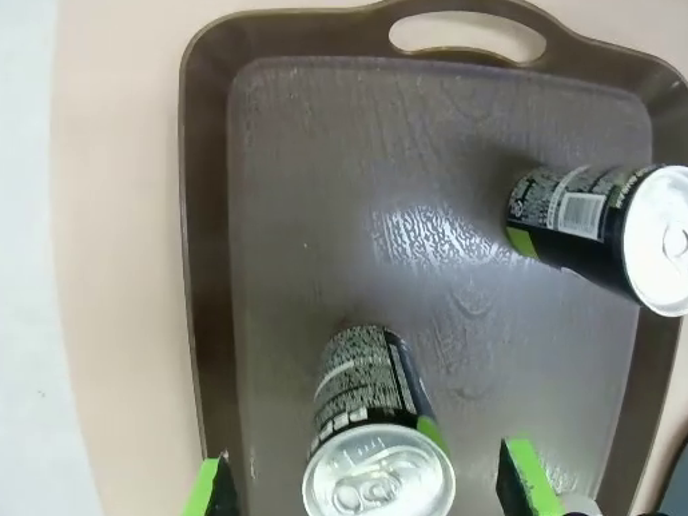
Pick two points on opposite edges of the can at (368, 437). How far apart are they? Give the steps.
Real span ~ 4.5 cm
Edge pixels: (315, 430), (445, 447)
Apparent span = sqrt((445 - 315)**2 + (447 - 430)**2) = 131 px
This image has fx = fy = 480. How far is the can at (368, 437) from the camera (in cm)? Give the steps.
Depth = focal length * real span / apparent span = 480 * 4.5 / 131 = 16.5 cm
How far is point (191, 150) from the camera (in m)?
0.216
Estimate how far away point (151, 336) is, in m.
0.263
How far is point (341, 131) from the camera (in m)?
0.236
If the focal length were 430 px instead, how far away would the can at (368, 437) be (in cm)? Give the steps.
Depth = focal length * real span / apparent span = 430 * 4.5 / 131 = 14.8 cm
